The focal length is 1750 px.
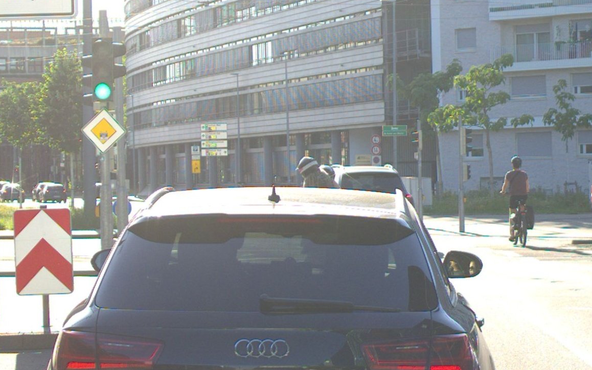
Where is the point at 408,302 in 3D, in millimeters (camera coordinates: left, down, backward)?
(-410, 429, -6410)

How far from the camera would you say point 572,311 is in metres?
18.1

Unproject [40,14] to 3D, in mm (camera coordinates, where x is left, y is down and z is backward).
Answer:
(2403, -1597, -16588)

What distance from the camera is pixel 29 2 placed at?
16.6m

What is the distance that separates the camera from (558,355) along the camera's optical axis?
14.2 metres

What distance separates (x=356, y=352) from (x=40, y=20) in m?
10.7

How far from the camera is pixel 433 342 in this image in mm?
6392

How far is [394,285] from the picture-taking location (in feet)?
21.1

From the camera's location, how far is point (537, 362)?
1377 centimetres

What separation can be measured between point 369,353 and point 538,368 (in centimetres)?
722

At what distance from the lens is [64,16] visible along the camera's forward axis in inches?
653

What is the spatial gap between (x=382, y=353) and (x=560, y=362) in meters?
7.61

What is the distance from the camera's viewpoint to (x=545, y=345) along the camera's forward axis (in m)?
14.9

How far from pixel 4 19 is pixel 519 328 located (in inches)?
222

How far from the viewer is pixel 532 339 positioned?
15.4 metres

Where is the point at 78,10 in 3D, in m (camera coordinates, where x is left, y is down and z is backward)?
(2.04, -1.62, -16.56)

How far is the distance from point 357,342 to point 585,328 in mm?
10449
